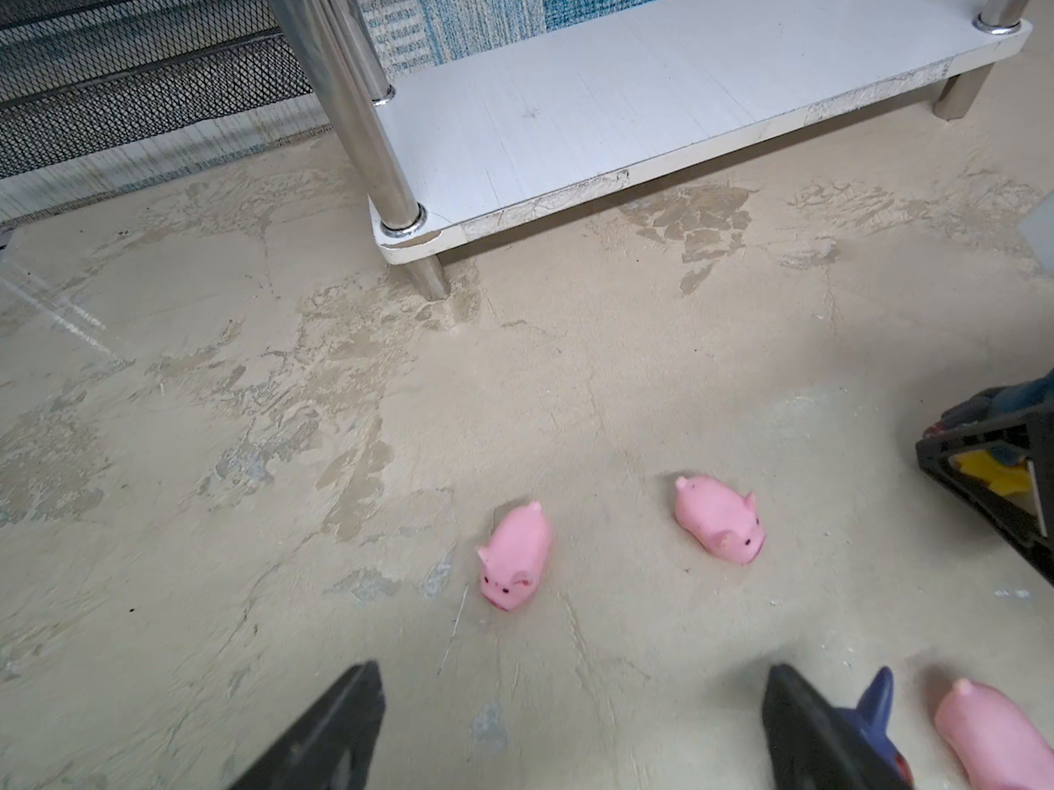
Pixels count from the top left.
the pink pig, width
approx. 1.3 inches
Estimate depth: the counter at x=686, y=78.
approx. 14.5 inches
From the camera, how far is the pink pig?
approx. 9.4 inches
